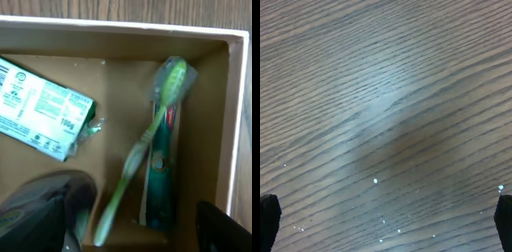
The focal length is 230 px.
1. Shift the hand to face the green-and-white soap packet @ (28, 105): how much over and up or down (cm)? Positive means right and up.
[-8.1, 1.0]
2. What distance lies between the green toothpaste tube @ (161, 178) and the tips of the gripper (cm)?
10.7
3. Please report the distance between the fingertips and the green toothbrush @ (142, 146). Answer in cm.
10.9
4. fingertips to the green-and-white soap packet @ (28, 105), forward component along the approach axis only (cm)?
9.4
